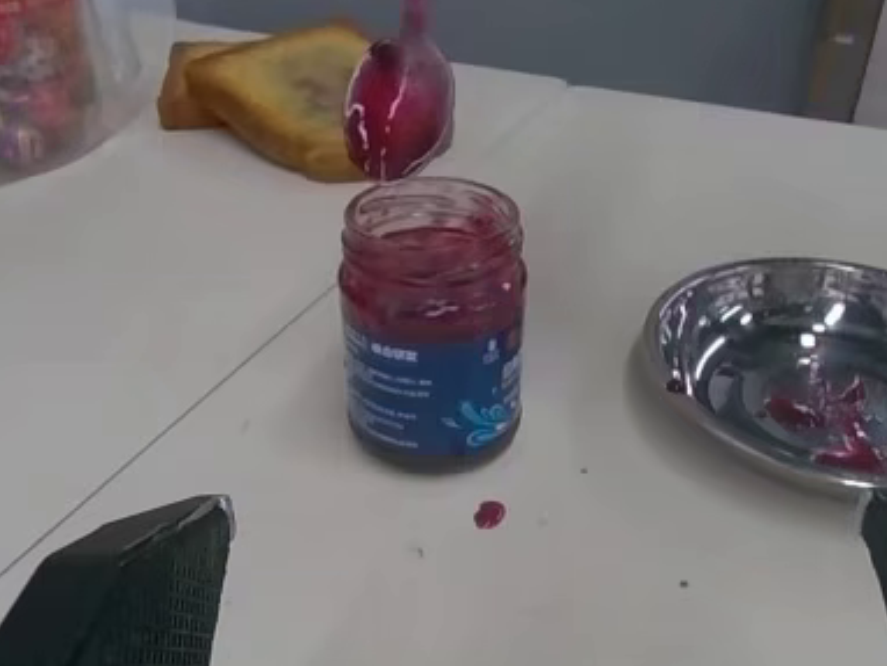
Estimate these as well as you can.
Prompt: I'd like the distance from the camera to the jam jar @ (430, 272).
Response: Roughly 25.9 cm

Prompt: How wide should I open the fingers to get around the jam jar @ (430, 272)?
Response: Roughly 5.3 cm

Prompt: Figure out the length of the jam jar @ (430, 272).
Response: Roughly 9.0 cm

